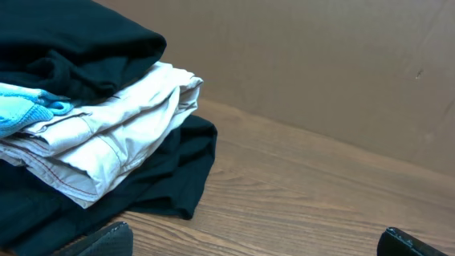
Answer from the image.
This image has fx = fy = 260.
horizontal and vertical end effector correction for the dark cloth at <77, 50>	left: 6.4 in, then up: 1.8 in
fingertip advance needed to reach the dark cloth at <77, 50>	6.9 in
